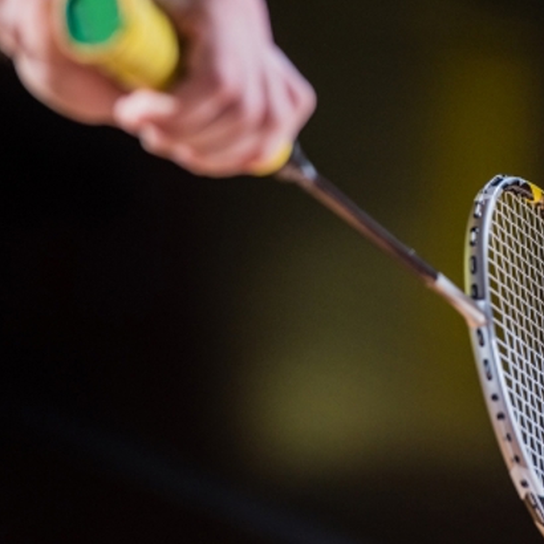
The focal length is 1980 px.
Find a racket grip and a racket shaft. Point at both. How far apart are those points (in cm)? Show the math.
Racket grip: at (129, 39), depth: about 81.9 cm
Racket shaft: at (377, 234), depth: about 105.8 cm
Difference in the image plane: about 12.1 cm
Depth difference = 105.8 - 81.9 = 23.9 cm
Straight-line distance = sqrt(difference in the image plane^2 + depth difference^2) = sqrt(12.1^2 + 23.9^2) = 26.8 cm
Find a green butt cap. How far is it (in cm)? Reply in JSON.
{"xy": [93, 12], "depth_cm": 82.0}
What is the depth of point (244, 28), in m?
0.860
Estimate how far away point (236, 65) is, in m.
0.857
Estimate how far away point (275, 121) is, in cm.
87.6
